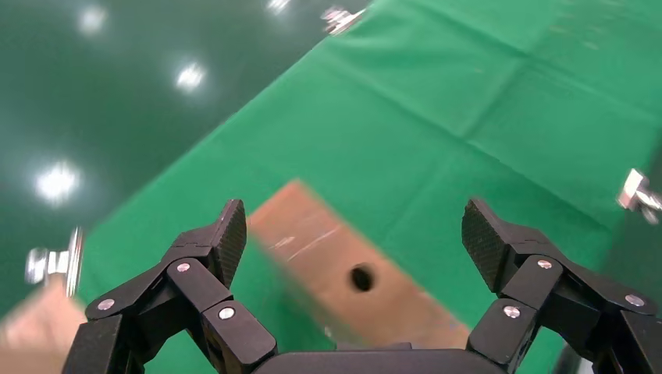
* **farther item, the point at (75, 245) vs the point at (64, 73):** point at (64, 73)
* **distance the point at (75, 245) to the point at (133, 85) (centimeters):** 30.0
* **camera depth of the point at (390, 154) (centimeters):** 58.7
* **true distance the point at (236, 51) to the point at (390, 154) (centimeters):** 36.9
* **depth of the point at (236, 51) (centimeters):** 66.8
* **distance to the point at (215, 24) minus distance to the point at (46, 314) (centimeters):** 24.3
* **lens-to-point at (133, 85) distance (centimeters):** 61.3
